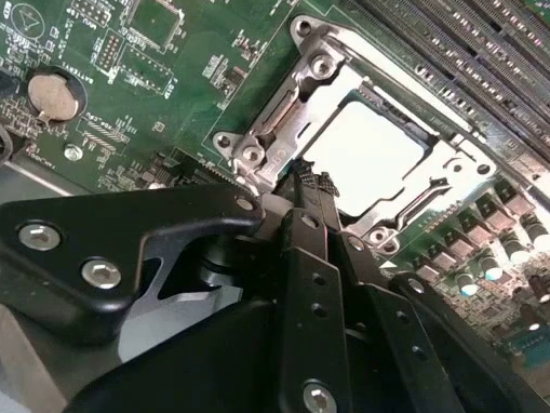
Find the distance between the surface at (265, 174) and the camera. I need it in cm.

18.2 centimeters.

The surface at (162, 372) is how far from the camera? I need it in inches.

2.5 inches.

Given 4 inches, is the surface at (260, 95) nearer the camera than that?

No.

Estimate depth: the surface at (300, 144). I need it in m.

0.172 meters.

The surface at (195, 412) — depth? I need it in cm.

6.0 centimeters.

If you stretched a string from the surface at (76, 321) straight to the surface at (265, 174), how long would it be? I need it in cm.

12.3 centimeters.

